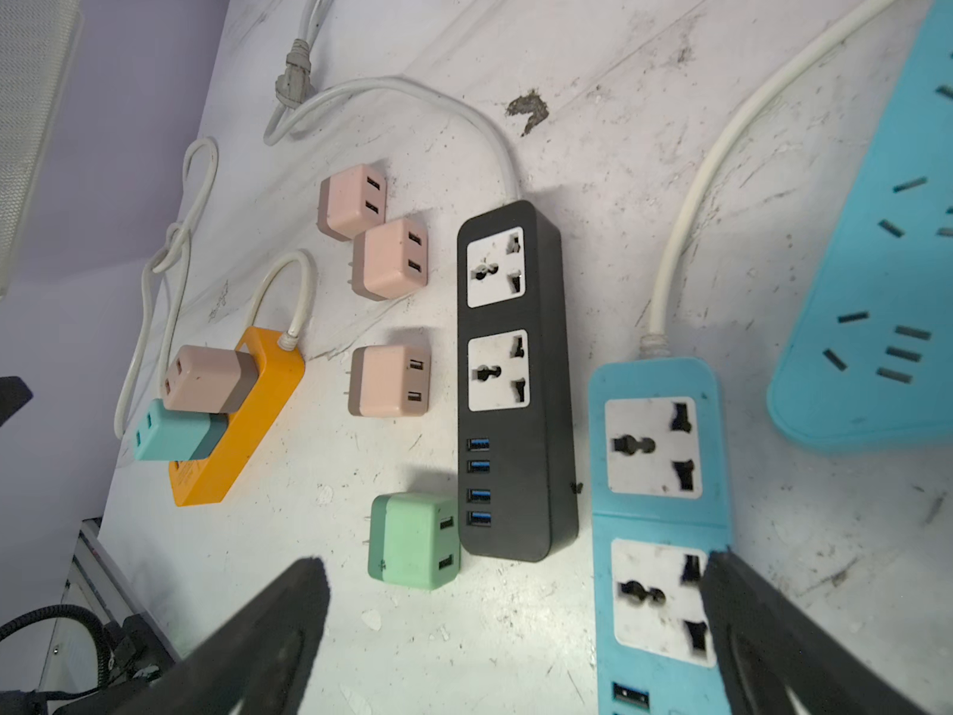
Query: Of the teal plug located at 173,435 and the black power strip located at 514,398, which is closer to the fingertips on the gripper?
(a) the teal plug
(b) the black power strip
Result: (b)
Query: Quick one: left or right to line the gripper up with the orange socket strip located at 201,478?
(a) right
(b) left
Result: (b)
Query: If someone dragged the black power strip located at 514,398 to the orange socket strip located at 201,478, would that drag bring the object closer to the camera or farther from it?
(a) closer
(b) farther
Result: (b)
